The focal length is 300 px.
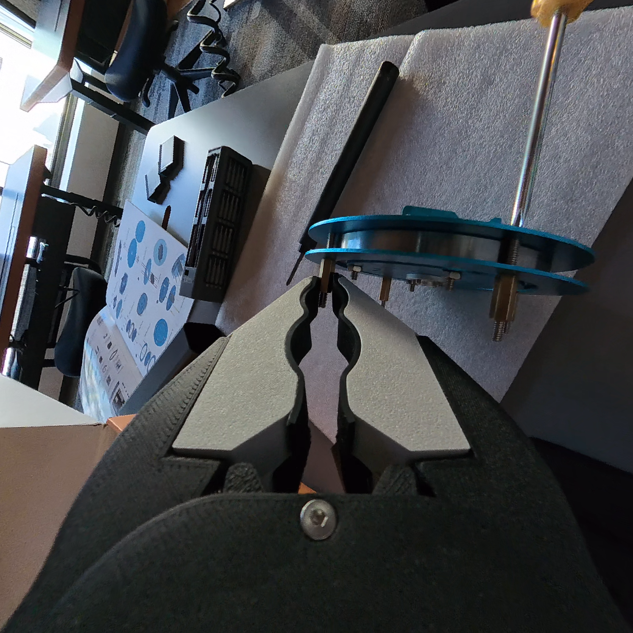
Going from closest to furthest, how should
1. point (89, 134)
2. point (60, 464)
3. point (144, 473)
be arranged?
point (144, 473) < point (60, 464) < point (89, 134)

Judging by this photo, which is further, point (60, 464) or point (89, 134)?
point (89, 134)

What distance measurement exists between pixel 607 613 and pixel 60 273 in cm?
149.9

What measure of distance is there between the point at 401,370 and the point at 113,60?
8.350 feet

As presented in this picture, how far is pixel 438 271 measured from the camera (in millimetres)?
111

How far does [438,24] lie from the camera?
22.0 cm

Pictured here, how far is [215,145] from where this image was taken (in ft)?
1.36

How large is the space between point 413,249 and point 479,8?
0.24 meters

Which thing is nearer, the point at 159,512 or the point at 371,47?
the point at 159,512

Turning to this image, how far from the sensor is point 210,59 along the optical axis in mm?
1914

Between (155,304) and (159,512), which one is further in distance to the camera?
(155,304)

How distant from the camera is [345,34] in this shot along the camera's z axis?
1.22 metres

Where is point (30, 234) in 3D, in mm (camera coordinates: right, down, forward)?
(-910, -266, 1008)

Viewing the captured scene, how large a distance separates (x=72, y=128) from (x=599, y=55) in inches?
145.57

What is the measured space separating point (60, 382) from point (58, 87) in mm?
2634

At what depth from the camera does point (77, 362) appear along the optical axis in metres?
1.48

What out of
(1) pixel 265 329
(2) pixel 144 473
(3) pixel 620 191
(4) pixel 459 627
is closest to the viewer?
(4) pixel 459 627

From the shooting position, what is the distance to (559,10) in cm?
9.4

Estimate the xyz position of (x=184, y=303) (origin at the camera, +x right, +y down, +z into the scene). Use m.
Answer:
(-0.174, -0.018, 0.416)

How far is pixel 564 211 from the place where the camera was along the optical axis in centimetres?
16.0

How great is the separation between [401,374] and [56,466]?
38.9 centimetres

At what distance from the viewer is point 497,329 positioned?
106 mm

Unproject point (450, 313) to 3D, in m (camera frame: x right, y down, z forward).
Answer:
(0.088, -0.002, 0.194)
